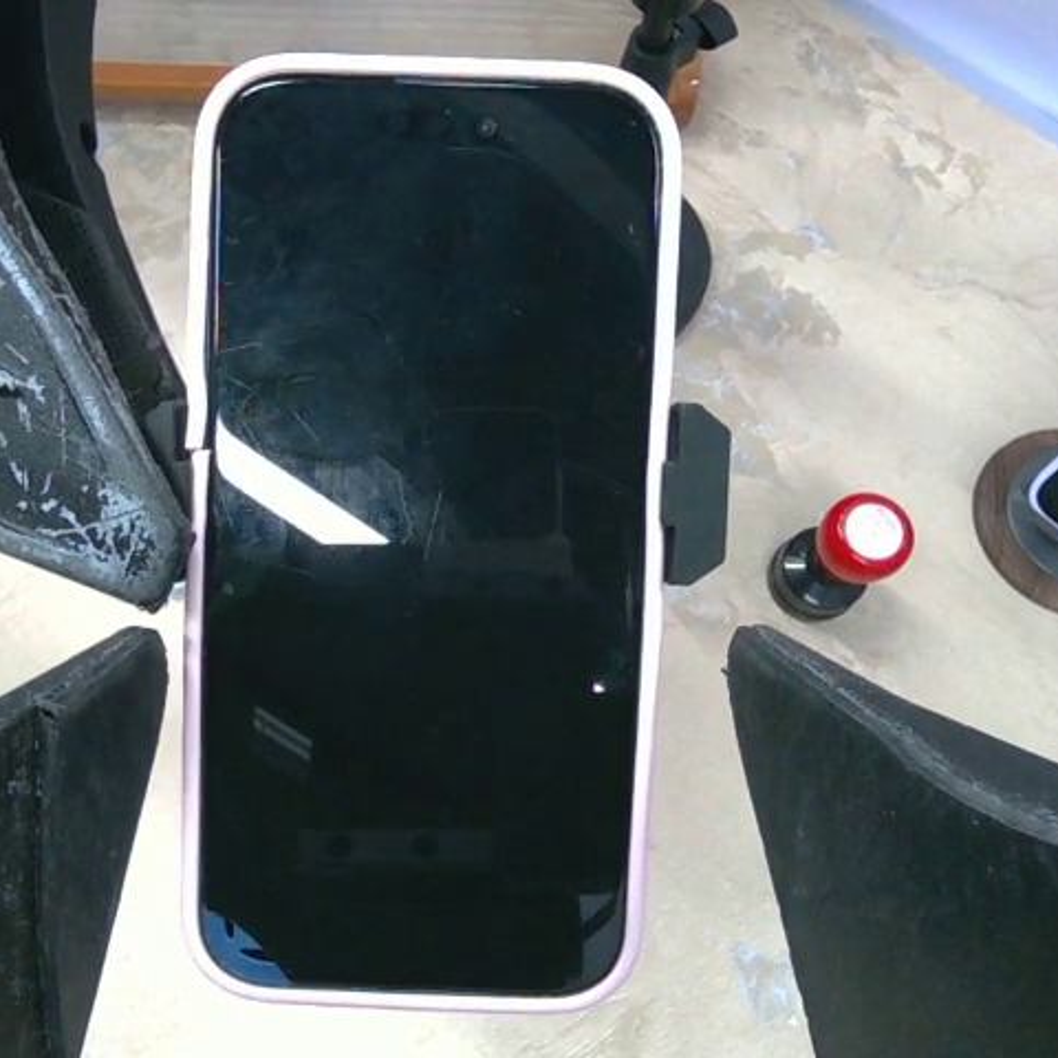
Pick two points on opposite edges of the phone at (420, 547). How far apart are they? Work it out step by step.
True size ≈ 14.8 cm
Edges: (400, 1005), (442, 61)
Size in pixels = √((442 − 400)² + (1005 − 61)²) = 945 px
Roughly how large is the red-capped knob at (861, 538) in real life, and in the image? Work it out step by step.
True size ≈ 3.7 cm
Edges: (819, 560), (906, 517)
Size in pixels = √((906 − 819)² + (560 − 517)²) = 97 px
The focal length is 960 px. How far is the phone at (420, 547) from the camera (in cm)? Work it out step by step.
Distance from the camera = focal length × true size / size in pixels = 960 × 14.8 / 945 = 15.0 cm
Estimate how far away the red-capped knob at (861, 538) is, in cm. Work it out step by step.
Distance from the camera = focal length × true size / size in pixels = 960 × 3.7 / 97 = 36.6 cm
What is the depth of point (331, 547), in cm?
14.8
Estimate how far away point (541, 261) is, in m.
0.146
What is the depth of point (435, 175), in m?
0.145
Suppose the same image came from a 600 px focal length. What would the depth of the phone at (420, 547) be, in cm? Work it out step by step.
Distance from the camera = focal length × true size / size in pixels = 600 × 14.8 / 945 = 9.4 cm
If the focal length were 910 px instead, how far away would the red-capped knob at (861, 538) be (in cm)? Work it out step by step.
Distance from the camera = focal length × true size / size in pixels = 910 × 3.7 / 97 = 34.7 cm
